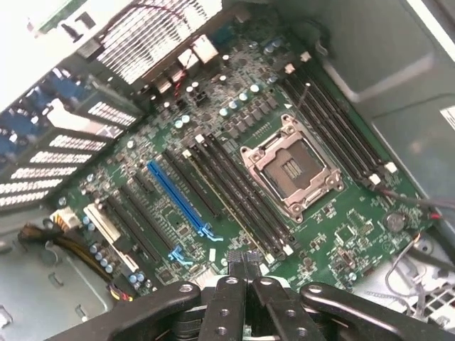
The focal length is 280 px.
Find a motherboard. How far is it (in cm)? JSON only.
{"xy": [252, 156], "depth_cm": 30.1}
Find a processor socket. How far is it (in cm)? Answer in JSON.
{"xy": [289, 163], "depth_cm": 30.6}
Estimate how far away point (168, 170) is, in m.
0.312
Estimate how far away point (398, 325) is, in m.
0.079
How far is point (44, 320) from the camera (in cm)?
22.3
